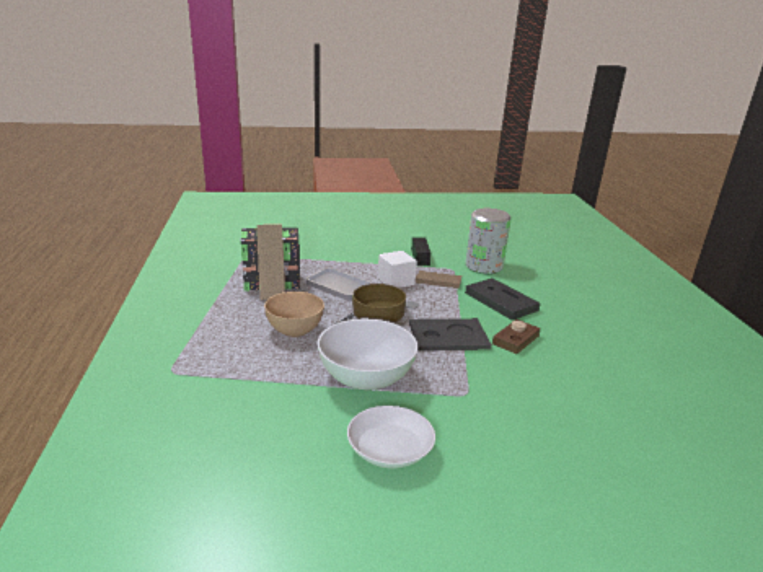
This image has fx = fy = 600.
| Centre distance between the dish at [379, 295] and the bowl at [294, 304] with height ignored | 149 mm |
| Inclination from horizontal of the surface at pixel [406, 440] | 1° |
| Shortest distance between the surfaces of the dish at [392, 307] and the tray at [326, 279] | 14 mm |
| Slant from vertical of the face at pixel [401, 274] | 0° |
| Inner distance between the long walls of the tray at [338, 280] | 63 mm |
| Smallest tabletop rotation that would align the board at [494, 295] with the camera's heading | 37° |
